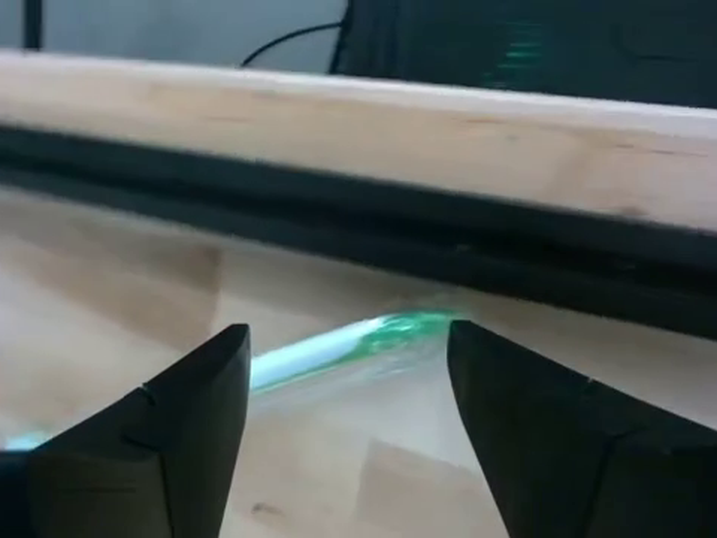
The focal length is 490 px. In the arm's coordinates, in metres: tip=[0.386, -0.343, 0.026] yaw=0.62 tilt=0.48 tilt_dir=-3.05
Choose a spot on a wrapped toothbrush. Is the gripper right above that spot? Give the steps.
Wrapped toothbrush: pixel (330, 351)
Where the gripper would land: (383, 328)
Gap right in the picture ≈ -0.015 m
Gap up in the picture ≈ -0.007 m
Picture right, in the arm's axes = (cos(yaw), sin(yaw)) = (cos(0.62), sin(0.62)) = (0.814, 0.581)
Picture up, in the arm's axes = (-sin(yaw), cos(yaw)) = (-0.581, 0.814)
Move = gap right × picture right + gap up × picture up = -0.015 × (0.814, 0.581) + (-0.007) × (-0.581, 0.814) = (-0.008, -0.014) m
Goal = tip + move = (0.386, -0.343) + (-0.008, -0.014) = (0.378, -0.357) m
Distance to move = √((-0.008)² + (-0.014)²) = 0.016 m
Lined up (within 0.02 m)? 0.016 < 0.02, so yes
